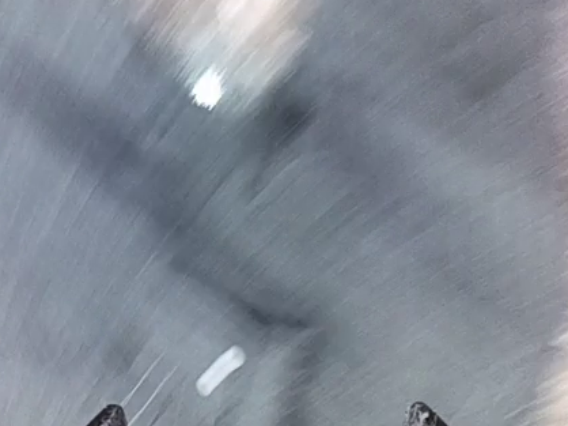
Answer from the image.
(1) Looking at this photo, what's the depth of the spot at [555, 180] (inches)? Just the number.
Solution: 8.7
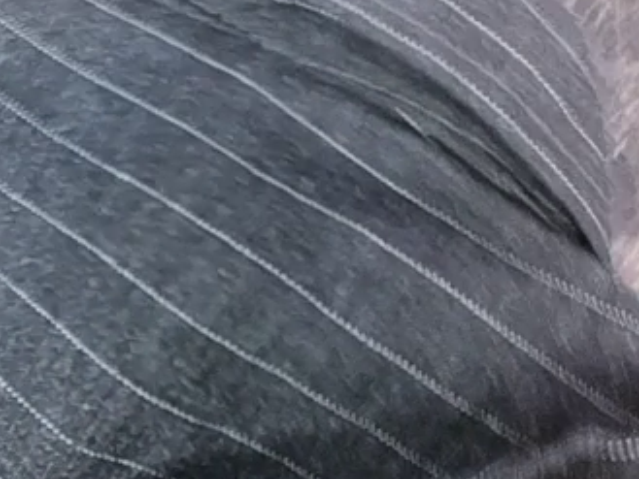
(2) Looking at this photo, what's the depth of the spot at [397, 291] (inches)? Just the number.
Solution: 3.8
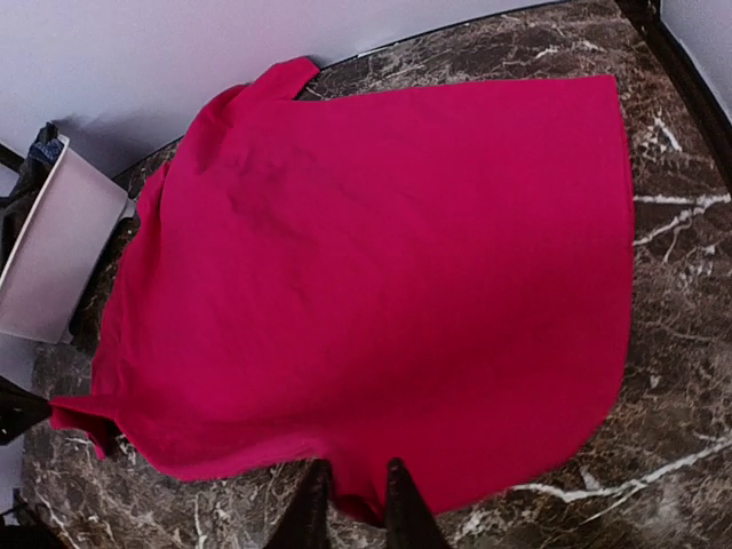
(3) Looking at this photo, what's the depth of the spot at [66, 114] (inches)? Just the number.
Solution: 22.2
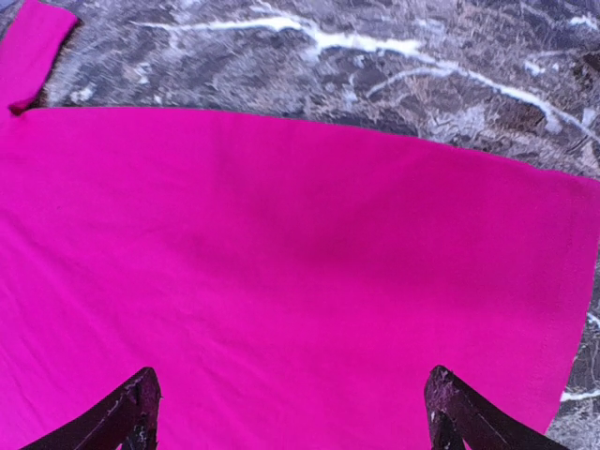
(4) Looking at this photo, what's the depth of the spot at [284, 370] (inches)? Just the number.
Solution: 5.9
